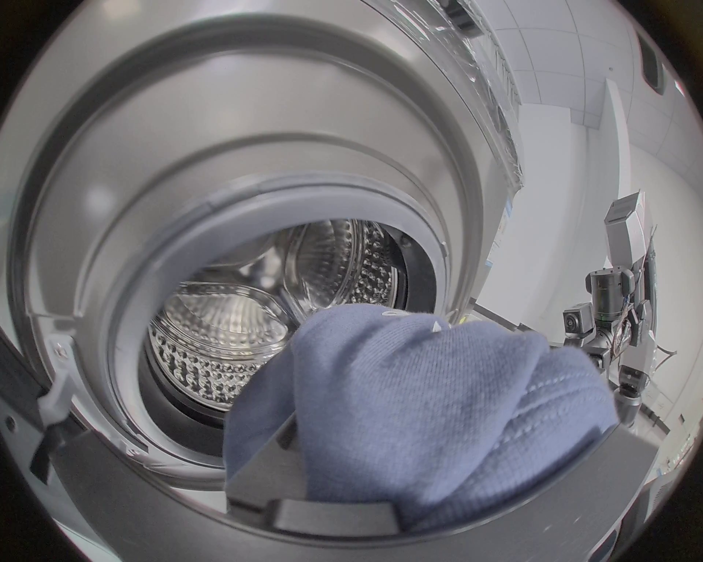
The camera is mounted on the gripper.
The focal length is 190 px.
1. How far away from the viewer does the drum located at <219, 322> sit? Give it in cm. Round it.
36
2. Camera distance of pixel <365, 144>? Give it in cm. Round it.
9
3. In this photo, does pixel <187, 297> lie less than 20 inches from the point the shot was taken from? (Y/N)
Y
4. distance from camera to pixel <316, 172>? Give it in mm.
81
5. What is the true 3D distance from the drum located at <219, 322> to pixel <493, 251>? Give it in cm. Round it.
54
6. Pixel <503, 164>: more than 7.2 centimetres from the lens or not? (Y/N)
Y
